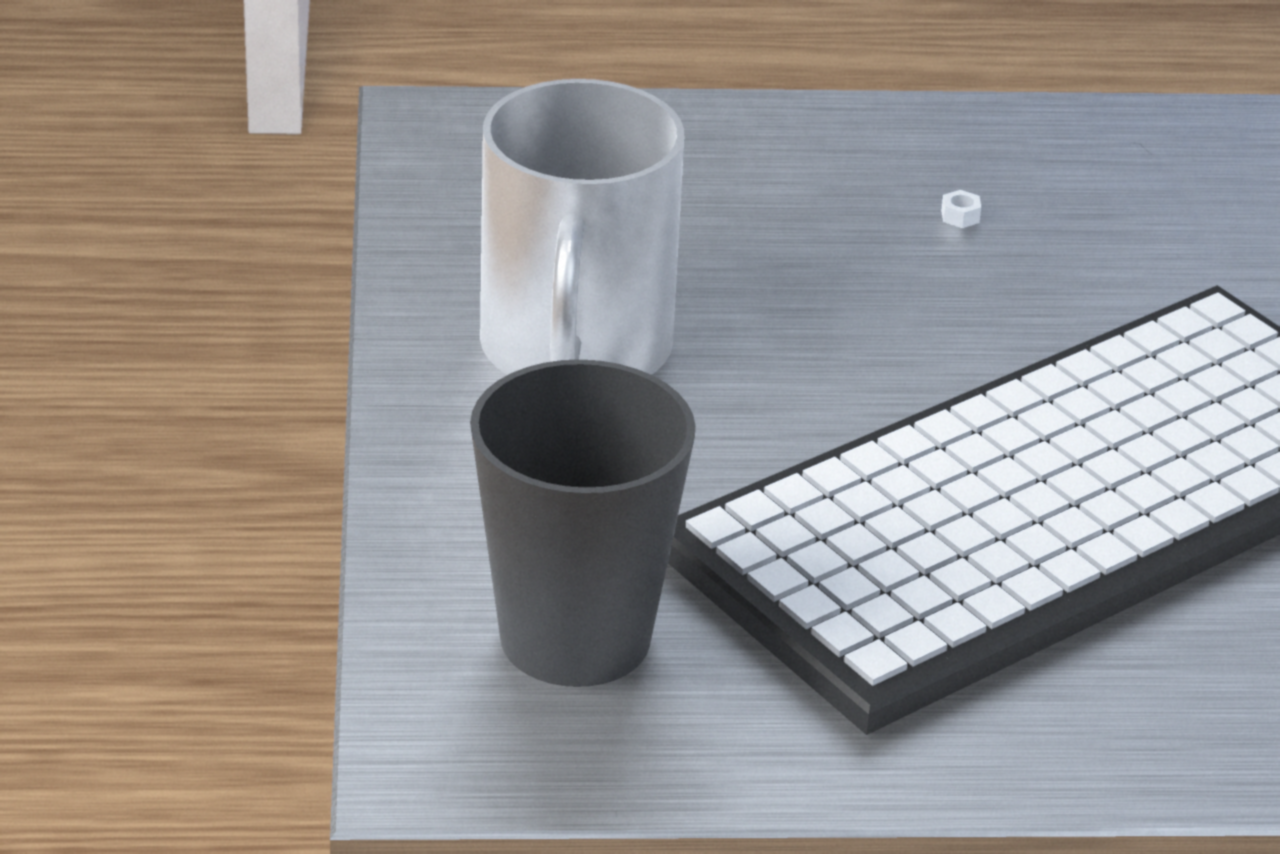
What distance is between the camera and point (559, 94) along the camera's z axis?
1.359 m

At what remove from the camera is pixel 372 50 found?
285.1 cm

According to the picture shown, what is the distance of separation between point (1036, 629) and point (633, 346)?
8.74 inches

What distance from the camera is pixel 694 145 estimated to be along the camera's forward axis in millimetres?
1514

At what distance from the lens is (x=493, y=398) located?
1187 mm

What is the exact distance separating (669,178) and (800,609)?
197 mm

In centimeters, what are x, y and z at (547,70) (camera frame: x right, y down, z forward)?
(-7.9, -30.4, 283.5)

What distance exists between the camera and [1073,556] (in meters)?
1.254

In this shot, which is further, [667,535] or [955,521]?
[955,521]

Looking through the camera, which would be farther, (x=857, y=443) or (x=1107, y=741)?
(x=857, y=443)

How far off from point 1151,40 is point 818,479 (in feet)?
5.623

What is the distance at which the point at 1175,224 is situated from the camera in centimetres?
147.6

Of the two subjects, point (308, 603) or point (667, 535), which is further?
point (308, 603)

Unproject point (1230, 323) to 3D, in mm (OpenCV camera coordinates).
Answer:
(246, -43, 1384)

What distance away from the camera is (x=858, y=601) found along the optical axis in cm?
122.9

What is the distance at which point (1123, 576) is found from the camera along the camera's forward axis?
1.250 metres
